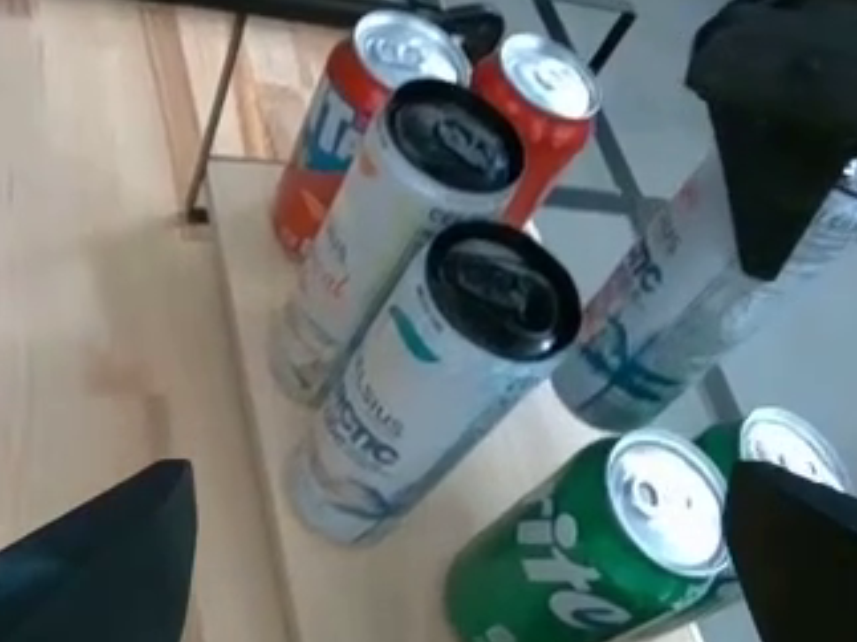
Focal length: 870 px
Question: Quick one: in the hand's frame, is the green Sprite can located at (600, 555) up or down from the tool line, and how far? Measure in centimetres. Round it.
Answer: For the arm to point straight at the green Sprite can located at (600, 555), its up/down shift in the gripper frame is 10 cm down.

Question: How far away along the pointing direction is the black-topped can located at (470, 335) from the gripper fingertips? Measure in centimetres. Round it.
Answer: Approx. 15 cm.

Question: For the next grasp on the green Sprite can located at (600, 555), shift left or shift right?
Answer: That's right.

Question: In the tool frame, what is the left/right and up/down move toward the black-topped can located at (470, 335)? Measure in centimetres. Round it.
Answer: To line the gripper up with the black-topped can located at (470, 335) in its own frame, it should move 1 cm right and 3 cm down.

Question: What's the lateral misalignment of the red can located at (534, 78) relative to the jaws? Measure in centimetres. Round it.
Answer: Roughly 5 cm right for the red can located at (534, 78).

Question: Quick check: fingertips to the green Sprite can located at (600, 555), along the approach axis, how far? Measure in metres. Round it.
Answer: About 0.15 m along the axis.

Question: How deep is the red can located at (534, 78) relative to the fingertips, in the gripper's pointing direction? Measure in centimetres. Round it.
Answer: It's 33 cm.

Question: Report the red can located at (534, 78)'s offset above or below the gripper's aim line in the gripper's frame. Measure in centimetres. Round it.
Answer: For the arm to point straight at the red can located at (534, 78), its up/down shift in gripper coordinates is 4 cm up.

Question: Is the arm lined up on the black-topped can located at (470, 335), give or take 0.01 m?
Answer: No

